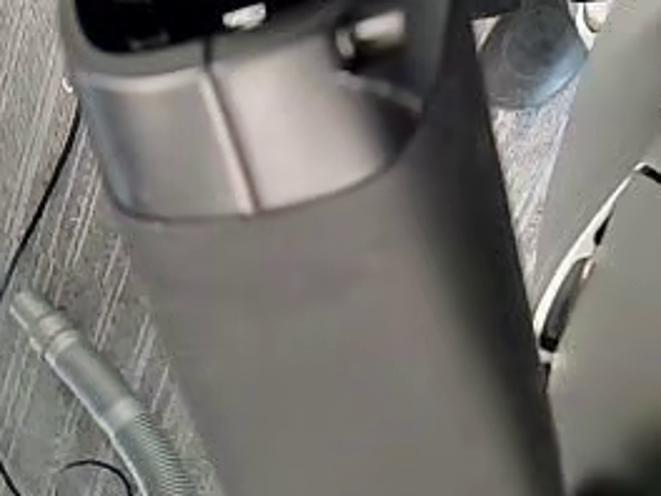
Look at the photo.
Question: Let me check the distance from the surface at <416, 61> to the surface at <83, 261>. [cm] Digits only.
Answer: 69.6

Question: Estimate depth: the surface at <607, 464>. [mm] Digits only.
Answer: 100

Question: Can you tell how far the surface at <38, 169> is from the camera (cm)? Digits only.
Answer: 68.3

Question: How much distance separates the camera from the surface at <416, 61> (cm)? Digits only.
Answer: 4.7

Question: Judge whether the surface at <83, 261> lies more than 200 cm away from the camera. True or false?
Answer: False.

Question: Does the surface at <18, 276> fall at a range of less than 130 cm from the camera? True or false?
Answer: True.

